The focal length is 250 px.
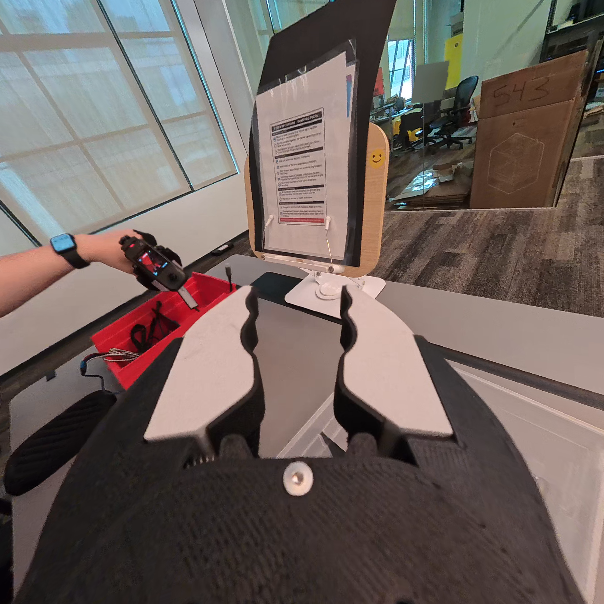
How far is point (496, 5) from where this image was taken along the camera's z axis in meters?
4.378

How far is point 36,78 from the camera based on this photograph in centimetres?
202.1

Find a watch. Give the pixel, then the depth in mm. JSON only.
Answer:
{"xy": [65, 248], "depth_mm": 459}

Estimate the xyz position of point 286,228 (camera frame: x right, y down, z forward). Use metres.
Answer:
(-0.032, -0.153, 0.528)

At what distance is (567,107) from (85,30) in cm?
378.3

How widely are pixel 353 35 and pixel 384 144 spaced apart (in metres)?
0.181

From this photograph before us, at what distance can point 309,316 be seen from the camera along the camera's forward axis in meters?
0.593

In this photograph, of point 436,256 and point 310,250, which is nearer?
point 310,250

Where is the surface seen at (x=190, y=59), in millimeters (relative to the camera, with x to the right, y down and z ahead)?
(-1229, -2659, 2784)

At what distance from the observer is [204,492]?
1.90 inches

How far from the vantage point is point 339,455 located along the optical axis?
0.332m

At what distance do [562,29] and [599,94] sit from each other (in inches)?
56.47

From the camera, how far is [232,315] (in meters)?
0.104

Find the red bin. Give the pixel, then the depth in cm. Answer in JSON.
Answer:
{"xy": [202, 294], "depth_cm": 74.9}

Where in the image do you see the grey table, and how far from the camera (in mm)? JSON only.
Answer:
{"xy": [490, 313], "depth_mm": 462}

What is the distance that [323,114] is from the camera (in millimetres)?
397

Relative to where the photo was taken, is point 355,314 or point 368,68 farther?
point 368,68

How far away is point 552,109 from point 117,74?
141.11 inches

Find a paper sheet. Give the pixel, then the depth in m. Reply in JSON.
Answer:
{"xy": [302, 163], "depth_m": 0.454}

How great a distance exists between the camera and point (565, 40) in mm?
4068

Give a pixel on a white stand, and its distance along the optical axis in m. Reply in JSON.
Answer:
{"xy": [333, 291], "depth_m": 0.630}
